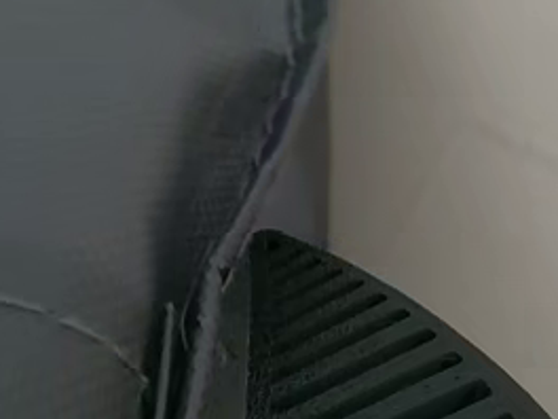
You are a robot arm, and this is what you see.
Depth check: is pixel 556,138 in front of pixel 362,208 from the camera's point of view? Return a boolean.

true

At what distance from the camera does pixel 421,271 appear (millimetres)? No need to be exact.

about 189 millimetres

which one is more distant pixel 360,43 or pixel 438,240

pixel 360,43

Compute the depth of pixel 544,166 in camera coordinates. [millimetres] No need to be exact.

about 171 millimetres

